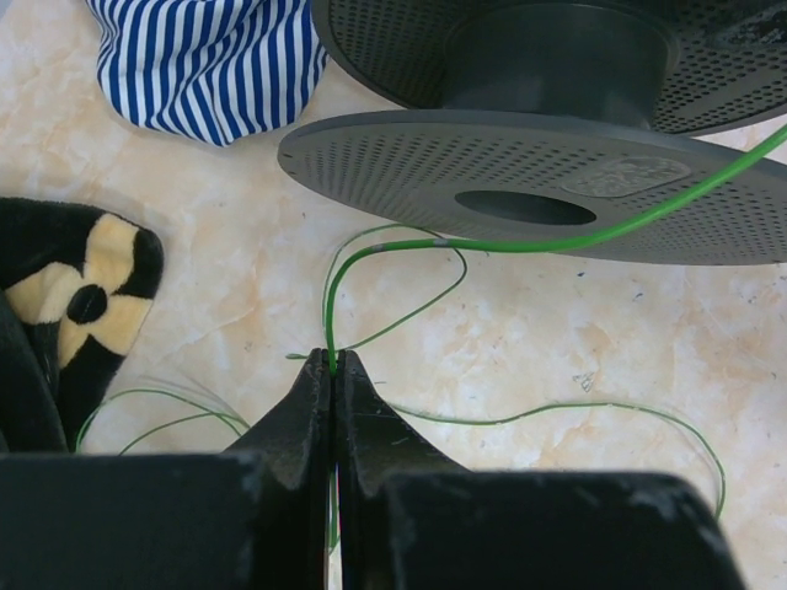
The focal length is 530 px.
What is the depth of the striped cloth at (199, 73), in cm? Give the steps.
True span ~ 12.9 cm
Edge pixels: (97, 73), (321, 73)
Span in pixels = 321 - 97 = 224 px
Distance from the camera = focal length * true span / span in pixels = 530 * 12.9 / 224 = 30.5 cm
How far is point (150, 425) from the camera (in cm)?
33.4
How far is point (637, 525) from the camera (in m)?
0.031
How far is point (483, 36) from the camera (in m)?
0.155
